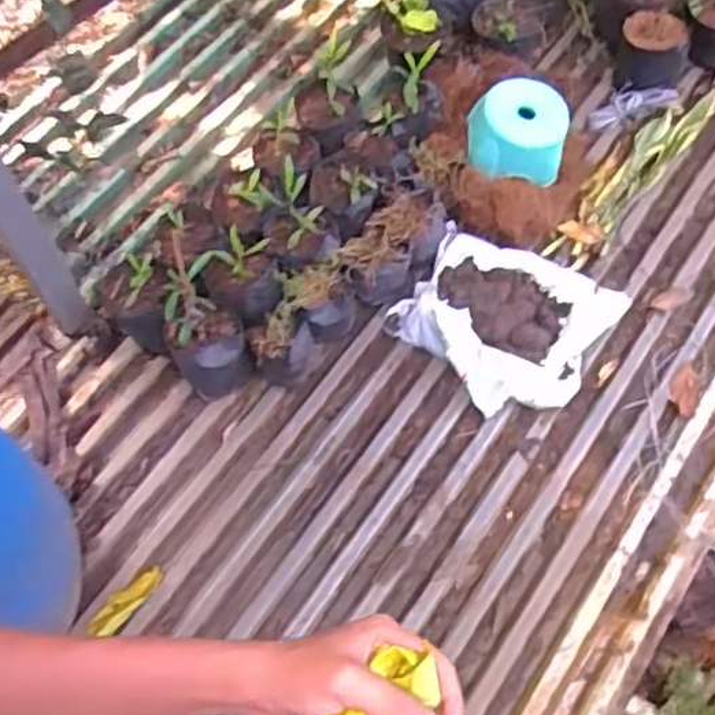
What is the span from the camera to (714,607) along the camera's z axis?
145.7cm

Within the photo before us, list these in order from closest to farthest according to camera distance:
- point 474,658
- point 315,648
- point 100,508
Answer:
point 315,648 → point 474,658 → point 100,508

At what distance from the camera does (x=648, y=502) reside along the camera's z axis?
1.499 m

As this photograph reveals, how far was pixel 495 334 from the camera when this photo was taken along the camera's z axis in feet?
5.240

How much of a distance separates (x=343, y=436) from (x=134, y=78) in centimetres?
106.4

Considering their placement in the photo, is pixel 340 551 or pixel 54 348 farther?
pixel 54 348

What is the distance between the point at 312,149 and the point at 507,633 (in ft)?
3.386

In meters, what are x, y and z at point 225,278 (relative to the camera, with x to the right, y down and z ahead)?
(-0.261, -0.155, 1.589)

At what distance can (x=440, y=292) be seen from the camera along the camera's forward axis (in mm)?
1640

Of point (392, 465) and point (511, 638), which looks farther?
point (392, 465)

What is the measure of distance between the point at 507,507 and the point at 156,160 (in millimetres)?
1116

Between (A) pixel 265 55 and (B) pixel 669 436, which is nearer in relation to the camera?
(B) pixel 669 436

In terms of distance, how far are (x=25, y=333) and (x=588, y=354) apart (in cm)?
117.8

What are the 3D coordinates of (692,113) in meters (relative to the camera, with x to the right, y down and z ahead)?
(0.786, -0.573, 1.890)

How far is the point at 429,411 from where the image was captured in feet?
5.241

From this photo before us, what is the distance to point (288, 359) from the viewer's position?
157.2cm

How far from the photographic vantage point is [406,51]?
178.6 centimetres

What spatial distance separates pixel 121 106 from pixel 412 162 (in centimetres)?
74.4

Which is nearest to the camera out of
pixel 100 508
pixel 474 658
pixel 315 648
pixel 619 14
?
pixel 315 648

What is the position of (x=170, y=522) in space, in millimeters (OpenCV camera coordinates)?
(-360, 318, 1542)

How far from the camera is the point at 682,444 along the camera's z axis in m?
1.547

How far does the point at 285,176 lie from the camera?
5.377 feet

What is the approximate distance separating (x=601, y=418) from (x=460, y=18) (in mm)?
1003
